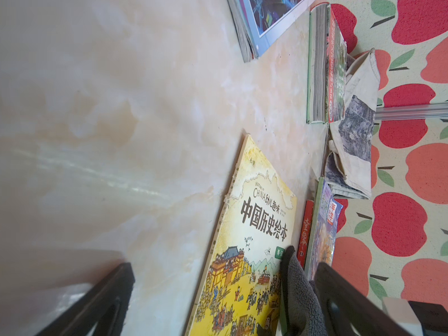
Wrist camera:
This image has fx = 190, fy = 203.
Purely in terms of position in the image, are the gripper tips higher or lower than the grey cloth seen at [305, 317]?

Higher

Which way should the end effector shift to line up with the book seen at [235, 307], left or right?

Right

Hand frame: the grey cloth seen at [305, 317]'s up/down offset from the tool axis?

Down by 187 millimeters

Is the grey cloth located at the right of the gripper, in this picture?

Yes

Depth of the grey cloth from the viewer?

243 millimeters

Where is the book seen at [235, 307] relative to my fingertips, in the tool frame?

Right by 11 millimeters / down by 110 millimeters / forward by 42 millimeters

